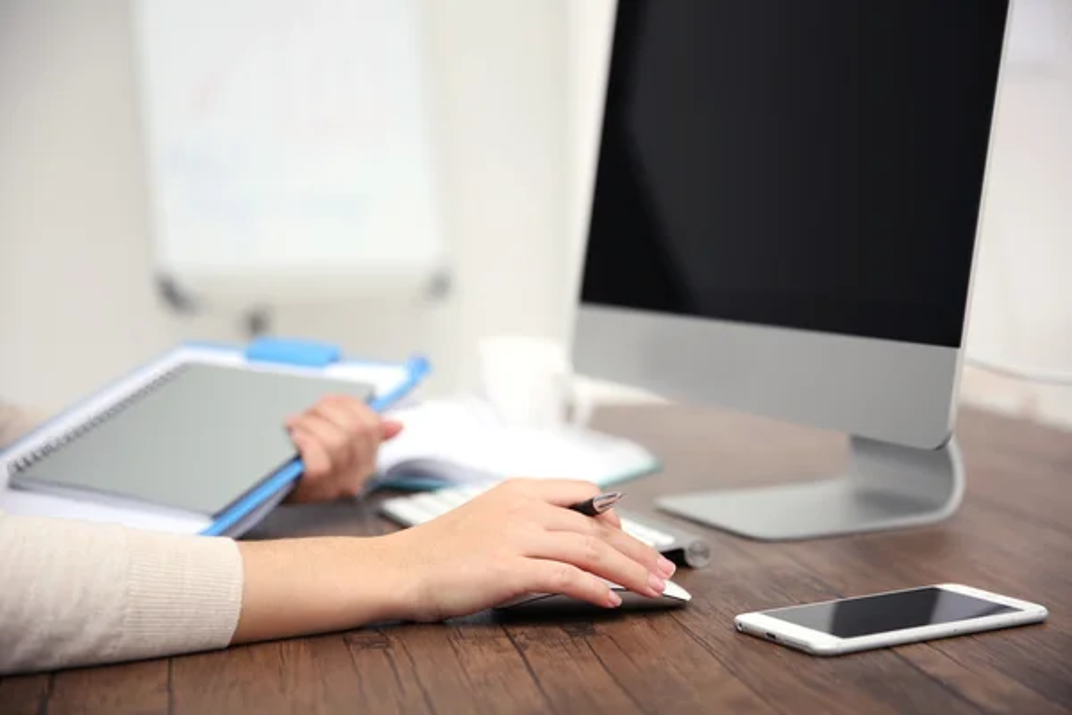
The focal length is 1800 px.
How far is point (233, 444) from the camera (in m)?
1.041
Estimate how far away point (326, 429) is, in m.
1.061
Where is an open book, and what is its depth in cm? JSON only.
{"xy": [497, 451], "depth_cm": 118.0}
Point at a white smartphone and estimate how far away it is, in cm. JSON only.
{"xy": [888, 619], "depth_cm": 85.2}
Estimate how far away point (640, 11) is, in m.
1.244
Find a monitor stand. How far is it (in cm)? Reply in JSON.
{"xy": [838, 497], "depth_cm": 109.8}
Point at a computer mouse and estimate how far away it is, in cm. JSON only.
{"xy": [579, 605], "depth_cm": 89.1}
